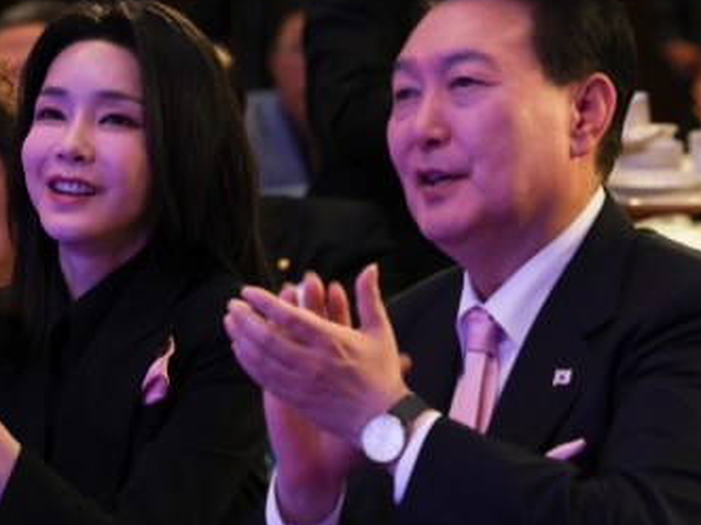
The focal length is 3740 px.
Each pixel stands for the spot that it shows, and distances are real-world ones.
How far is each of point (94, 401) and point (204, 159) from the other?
283 mm

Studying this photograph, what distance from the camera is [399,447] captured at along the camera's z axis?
2872mm

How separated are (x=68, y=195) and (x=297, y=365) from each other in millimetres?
1032

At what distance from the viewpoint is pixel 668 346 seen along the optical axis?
10.1 feet

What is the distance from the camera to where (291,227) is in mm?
6052

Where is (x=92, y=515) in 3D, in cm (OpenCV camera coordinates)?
(-24, 24, 347)

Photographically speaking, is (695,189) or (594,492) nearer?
(594,492)

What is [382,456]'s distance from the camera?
288 centimetres

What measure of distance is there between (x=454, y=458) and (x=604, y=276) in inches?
16.2

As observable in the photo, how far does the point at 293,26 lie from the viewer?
32.7 feet

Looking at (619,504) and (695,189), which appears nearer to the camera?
(619,504)

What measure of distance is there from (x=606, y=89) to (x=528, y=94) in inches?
5.3

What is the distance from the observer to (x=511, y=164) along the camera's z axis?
3.19 metres

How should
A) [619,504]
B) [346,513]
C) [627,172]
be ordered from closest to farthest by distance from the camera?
1. [619,504]
2. [346,513]
3. [627,172]

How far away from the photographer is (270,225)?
17.6ft

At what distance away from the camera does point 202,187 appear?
3877 mm

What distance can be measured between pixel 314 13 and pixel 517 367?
3379 mm

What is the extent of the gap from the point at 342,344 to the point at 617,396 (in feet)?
1.20

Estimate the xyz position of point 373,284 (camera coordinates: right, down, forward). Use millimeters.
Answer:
(18, 17, 2864)

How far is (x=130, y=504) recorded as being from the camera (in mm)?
3584

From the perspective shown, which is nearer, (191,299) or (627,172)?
(191,299)

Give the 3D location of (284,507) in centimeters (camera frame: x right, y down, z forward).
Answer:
(-6, 21, 321)

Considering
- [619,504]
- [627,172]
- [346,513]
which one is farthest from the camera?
[627,172]
